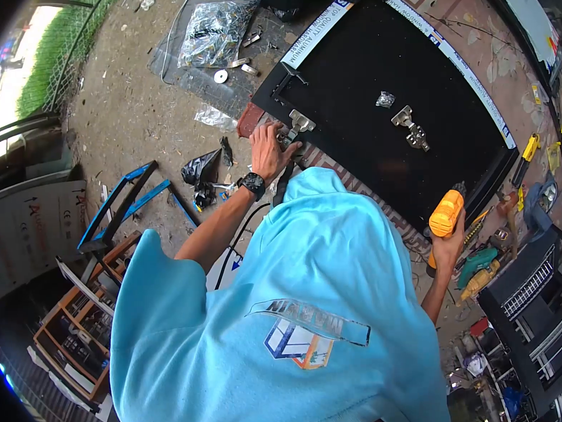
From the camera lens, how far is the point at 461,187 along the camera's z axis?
371mm

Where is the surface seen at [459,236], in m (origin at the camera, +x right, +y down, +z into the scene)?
(0.350, 0.051, 0.325)

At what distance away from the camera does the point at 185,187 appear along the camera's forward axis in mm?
1386

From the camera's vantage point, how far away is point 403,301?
24.6cm

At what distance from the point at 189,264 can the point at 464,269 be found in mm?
834

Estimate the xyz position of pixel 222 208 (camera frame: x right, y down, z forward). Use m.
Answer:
(-0.113, -0.005, 0.412)

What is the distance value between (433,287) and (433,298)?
0.023 meters

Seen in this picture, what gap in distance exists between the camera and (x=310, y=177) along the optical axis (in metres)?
0.461

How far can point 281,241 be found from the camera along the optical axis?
0.336 metres

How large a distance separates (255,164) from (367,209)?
255 mm

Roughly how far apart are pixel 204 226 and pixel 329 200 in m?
0.219

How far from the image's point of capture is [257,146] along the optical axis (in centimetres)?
45.8

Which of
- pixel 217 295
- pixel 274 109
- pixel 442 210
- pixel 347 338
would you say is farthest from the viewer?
pixel 274 109

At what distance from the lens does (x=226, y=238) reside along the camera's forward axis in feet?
1.292

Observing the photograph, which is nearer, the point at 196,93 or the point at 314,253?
the point at 314,253

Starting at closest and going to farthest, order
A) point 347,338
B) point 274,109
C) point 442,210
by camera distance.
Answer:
point 347,338 < point 442,210 < point 274,109

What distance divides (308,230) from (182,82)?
0.483m

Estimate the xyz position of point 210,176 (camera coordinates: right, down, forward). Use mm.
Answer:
(-437, -212, 1305)

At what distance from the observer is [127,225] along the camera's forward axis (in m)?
1.516

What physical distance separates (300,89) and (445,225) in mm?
405

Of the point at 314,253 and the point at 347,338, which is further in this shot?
the point at 314,253

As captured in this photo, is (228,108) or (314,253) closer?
(314,253)

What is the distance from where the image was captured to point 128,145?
4.371 ft
